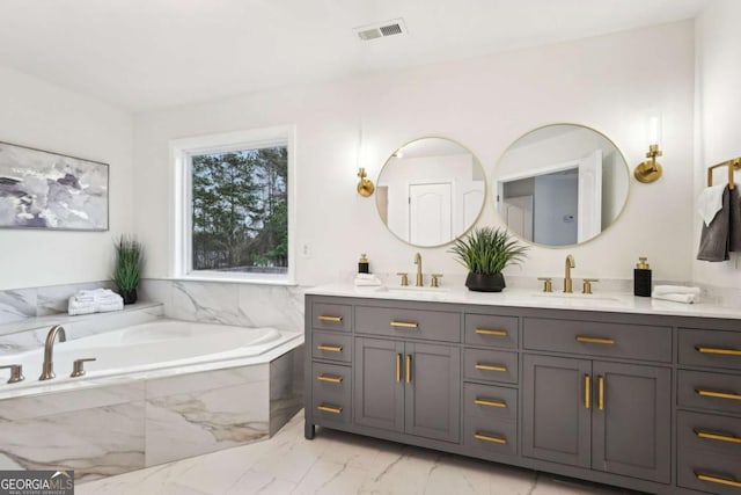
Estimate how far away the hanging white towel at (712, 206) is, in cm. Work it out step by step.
Opposite edges: (715, 185), (707, 226)
Real size: about 19.4 cm
Size in the image = sqrt((715 - 707)^2 + (226 - 185)^2) = 42 px
Focal length: about 370 px
Depth = focal length * real size / size in the image = 370 * 19.4 / 42 = 170.9 cm
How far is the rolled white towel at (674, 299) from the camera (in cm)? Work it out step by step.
Opposite edges: (652, 296), (697, 299)
Real size: about 21.5 cm
Size in the image = sqrt((697 - 652)^2 + (299 - 296)^2) = 45 px
Depth = focal length * real size / size in the image = 370 * 21.5 / 45 = 176.8 cm
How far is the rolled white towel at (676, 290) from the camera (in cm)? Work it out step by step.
Opposite edges: (653, 289), (700, 290)
Real size: about 23.4 cm
Size in the image = sqrt((700 - 653)^2 + (290 - 289)^2) = 47 px
Depth = focal length * real size / size in the image = 370 * 23.4 / 47 = 184.2 cm
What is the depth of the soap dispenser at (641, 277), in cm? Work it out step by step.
Opposite edges: (642, 256), (642, 297)
Real size: about 21.9 cm
Size in the image = 297 - 256 = 41 px
Depth = focal length * real size / size in the image = 370 * 21.9 / 41 = 197.6 cm
